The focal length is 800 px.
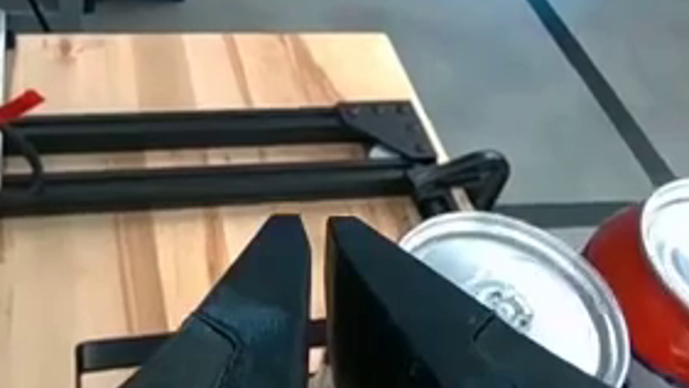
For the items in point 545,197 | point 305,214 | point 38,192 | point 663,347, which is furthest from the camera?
point 545,197

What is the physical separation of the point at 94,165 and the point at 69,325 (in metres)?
0.118

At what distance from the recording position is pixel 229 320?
0.075m

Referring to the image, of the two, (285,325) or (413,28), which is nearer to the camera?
(285,325)

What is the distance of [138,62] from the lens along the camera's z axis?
2.007 feet

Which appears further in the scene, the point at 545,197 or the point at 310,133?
the point at 545,197

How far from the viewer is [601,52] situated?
2293mm

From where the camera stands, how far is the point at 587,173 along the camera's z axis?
6.303ft

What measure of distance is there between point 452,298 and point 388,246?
1.5 cm

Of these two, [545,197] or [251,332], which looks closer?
[251,332]

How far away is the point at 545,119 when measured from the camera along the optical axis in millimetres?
2026

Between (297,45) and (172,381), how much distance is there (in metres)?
0.624

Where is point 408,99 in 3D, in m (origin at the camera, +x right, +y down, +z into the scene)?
(0.049, -0.076, 0.642)

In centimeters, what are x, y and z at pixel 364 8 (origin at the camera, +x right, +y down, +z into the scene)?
(5.2, -51.4, 219.2)

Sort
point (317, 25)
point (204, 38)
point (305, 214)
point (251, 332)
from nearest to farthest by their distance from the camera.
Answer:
point (251, 332) → point (305, 214) → point (204, 38) → point (317, 25)

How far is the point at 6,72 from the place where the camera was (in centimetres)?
56.9

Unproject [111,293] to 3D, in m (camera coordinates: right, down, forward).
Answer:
(-0.140, 0.059, 0.471)

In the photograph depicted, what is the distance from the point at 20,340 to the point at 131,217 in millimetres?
109

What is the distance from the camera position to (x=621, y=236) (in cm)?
21.5

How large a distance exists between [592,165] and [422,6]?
26.21 inches

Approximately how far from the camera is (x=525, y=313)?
18.1 centimetres

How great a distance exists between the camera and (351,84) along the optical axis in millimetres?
647

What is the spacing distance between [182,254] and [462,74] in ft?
5.475
